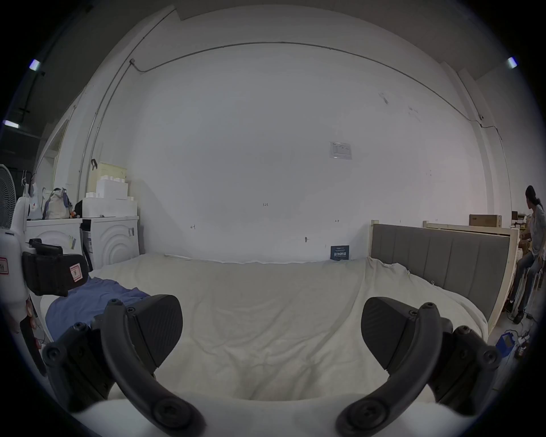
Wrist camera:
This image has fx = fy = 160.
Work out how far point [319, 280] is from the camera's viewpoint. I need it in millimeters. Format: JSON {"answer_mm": 836}
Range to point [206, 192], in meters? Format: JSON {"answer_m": 1.311}
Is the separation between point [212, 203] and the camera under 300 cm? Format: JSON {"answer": true}
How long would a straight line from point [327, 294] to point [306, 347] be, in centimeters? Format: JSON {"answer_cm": 34.7}
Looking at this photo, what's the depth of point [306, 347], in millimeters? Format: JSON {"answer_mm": 356}
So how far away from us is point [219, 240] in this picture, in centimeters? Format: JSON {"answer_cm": 131.2}
